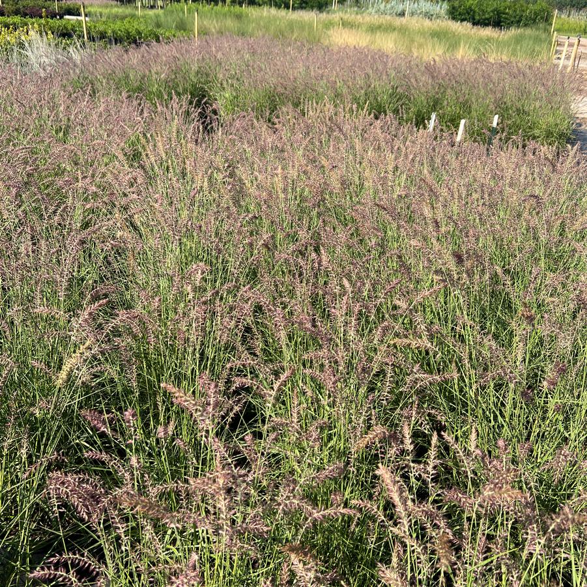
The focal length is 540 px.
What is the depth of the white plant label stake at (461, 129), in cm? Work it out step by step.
Endpoints: (464, 119), (458, 143)
True span ≈ 22.8 cm
Span in the image = √((464 - 458)² + (143 - 119)²) = 25 px
Distance = focal length × true span / span in the image = 540 × 22.8 / 25 = 492.5 cm
